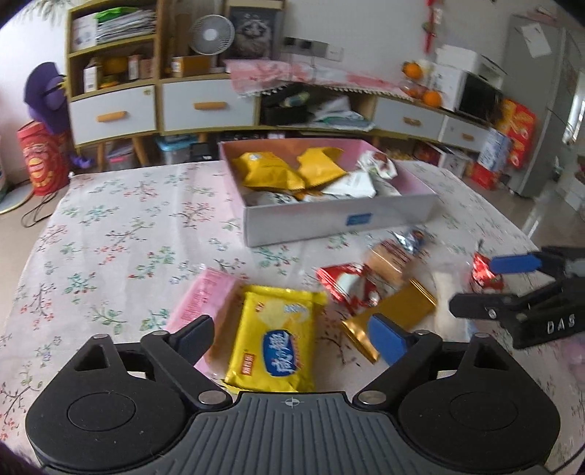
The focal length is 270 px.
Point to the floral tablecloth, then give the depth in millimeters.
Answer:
(110, 234), 261 millimeters

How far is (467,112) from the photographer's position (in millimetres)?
1172

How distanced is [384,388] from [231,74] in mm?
1076

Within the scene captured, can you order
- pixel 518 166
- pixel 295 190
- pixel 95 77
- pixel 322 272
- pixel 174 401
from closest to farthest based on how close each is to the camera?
1. pixel 174 401
2. pixel 322 272
3. pixel 295 190
4. pixel 95 77
5. pixel 518 166

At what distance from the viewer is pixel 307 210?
26.3 centimetres

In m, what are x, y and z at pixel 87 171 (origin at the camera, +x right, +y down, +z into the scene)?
(-0.923, -0.363, 0.923)

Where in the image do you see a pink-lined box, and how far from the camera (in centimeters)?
(340, 221), 28.7 centimeters

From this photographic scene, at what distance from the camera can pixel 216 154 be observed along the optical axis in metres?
1.075

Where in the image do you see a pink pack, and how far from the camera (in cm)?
(199, 303), 18.1 cm

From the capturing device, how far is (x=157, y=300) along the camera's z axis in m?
0.209

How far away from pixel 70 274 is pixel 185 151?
920 mm

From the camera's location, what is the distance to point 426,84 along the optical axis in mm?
1239

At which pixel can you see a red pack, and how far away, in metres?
(344, 281), 0.203 metres

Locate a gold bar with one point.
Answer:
(395,314)

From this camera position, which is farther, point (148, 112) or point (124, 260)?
point (148, 112)

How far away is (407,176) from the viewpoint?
36.5 cm

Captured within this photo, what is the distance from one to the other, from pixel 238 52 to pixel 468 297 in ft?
4.220

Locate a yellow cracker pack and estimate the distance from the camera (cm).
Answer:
[274, 340], 17.2 cm

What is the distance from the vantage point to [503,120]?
127.6 cm

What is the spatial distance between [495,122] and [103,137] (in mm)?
2144

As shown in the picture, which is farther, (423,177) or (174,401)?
(423,177)

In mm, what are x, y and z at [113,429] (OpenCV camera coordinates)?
(-40, 39, 41)

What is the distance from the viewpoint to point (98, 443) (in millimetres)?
35
